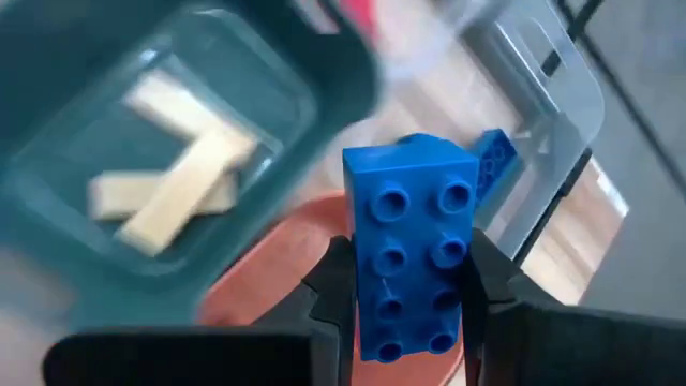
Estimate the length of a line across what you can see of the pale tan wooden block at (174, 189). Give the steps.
True size ≈ 2.4 cm
Edge pixels: (163, 180), (196, 207)
Size in the image = √((196 - 163)² + (207 - 180)²) = 43 px
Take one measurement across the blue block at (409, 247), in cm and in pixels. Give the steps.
True size ≈ 2.7 cm
Edge pixels: (356, 252), (470, 242)
Size in the image = √((470 - 356)² + (252 - 242)²) = 114 px
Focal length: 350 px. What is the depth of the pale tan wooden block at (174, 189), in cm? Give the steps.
Depth = focal length × true size / size in the image = 350 × 2.4 / 43 = 19.5 cm
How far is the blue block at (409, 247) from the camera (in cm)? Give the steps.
Depth = focal length × true size / size in the image = 350 × 2.7 / 114 = 8.3 cm
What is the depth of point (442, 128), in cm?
31.9
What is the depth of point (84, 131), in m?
0.212
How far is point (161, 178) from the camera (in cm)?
22.1
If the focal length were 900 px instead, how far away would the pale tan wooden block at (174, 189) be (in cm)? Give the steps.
Depth = focal length × true size / size in the image = 900 × 2.4 / 43 = 50.2 cm
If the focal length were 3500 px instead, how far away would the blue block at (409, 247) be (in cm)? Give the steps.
Depth = focal length × true size / size in the image = 3500 × 2.7 / 114 = 82.9 cm
